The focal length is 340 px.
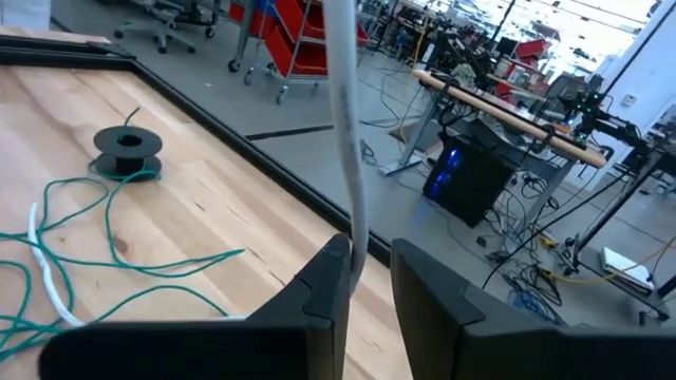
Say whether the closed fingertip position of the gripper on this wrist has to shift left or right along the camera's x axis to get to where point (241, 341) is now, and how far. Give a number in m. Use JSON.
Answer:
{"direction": "left", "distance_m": 0.021}

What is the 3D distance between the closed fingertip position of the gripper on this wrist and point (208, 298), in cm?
23.6

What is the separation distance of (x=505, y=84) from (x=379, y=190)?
1.045 m

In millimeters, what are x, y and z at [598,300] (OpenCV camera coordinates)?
(1609, 675, 2101)

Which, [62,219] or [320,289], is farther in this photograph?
[62,219]

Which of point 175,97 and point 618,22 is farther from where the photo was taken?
point 618,22

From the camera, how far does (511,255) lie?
7.091ft

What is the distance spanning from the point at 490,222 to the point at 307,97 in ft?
7.012

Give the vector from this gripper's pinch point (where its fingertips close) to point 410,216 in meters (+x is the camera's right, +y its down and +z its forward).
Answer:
(0.440, 0.142, 2.075)

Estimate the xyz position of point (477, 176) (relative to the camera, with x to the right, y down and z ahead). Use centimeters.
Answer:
(93.1, -10.1, 229.4)

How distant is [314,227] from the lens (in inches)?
17.22

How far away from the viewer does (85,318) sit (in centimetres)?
24.5

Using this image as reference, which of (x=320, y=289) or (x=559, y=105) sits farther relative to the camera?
(x=559, y=105)

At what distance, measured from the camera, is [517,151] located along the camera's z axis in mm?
2237

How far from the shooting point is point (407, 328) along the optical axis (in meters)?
0.087

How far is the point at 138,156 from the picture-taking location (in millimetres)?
370

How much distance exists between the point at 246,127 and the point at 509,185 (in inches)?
76.78

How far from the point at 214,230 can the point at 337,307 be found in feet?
1.084

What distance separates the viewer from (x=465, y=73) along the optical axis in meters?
2.208

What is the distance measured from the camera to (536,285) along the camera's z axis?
78.06 inches

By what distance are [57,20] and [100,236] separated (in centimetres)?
360.5

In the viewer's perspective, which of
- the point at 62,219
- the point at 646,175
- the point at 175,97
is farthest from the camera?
the point at 646,175

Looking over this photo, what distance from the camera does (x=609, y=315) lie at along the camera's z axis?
200.2 centimetres

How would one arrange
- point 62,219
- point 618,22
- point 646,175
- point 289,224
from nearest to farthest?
point 62,219
point 289,224
point 646,175
point 618,22

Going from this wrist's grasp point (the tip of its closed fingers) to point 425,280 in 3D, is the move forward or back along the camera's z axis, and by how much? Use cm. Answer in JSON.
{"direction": "back", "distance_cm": 3.4}

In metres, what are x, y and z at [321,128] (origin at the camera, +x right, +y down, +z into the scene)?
(-0.157, -0.550, 2.956)

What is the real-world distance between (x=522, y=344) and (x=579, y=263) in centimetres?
272.2
